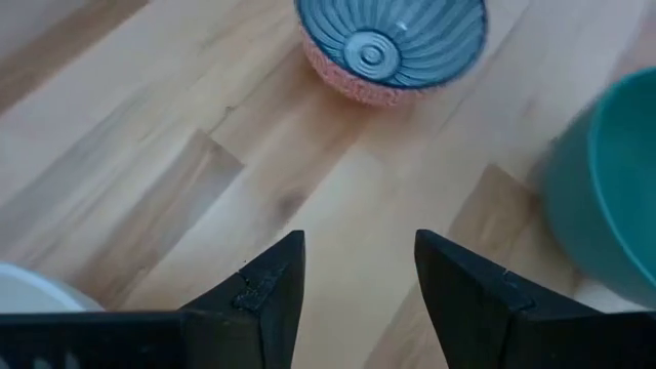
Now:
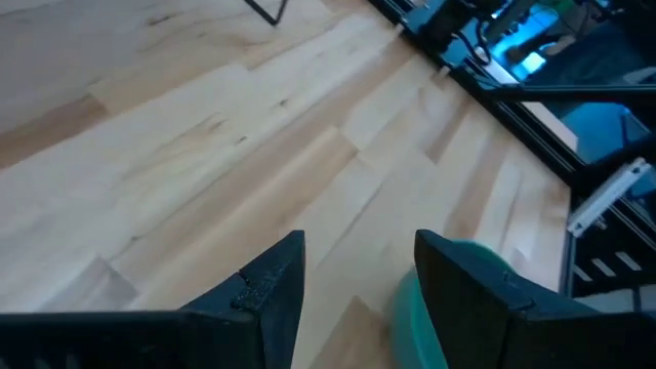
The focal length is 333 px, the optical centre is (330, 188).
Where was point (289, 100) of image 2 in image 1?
out of view
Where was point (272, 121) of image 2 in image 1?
out of view
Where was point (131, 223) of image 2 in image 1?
[224, 93]
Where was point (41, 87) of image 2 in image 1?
out of view
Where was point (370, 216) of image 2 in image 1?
[503, 66]
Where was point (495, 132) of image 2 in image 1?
out of view
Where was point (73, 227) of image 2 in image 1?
[168, 100]
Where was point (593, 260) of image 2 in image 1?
out of view
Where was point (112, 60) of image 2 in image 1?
out of view
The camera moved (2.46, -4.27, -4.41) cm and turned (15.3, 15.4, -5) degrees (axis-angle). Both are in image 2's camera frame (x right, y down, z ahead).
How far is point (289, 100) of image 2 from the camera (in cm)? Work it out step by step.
Match in image 1: out of view, so can't triangulate
Depth by eye: about 39.6 cm
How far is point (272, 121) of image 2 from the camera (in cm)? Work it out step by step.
Match in image 1: out of view, so can't triangulate
Depth by eye: about 36.9 cm
